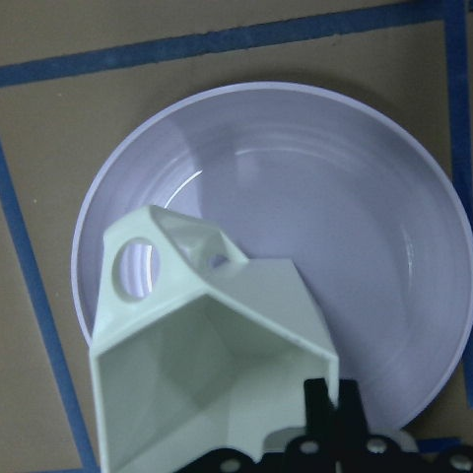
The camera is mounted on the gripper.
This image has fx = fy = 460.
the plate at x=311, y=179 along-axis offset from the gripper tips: 3.1 inches
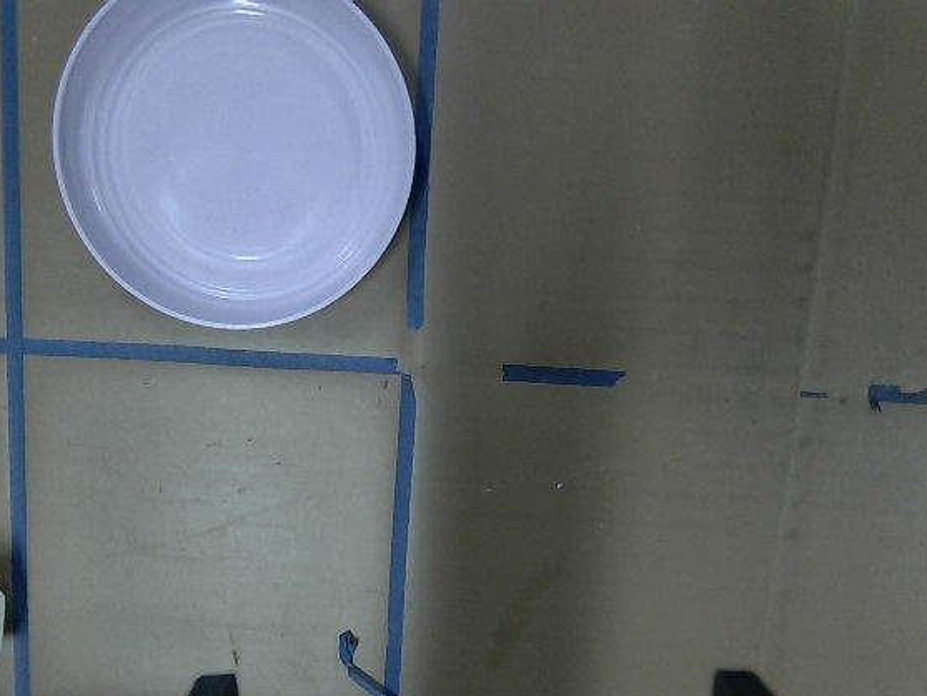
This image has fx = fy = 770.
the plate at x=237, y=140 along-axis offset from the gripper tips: 11.9 inches
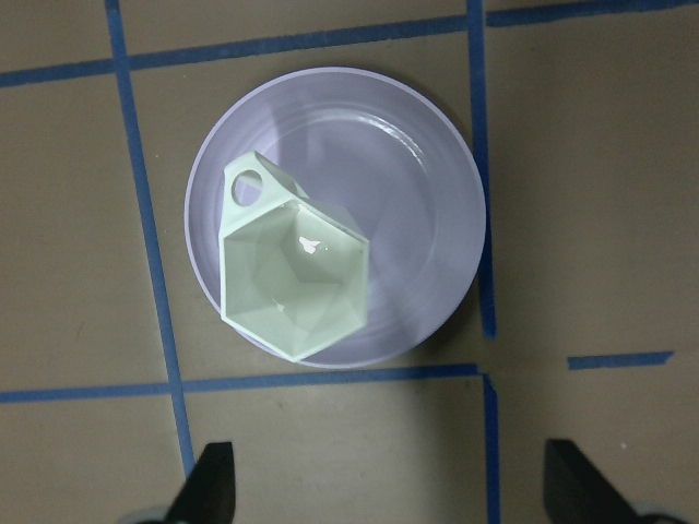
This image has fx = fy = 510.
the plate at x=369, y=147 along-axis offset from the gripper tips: 7.6 inches
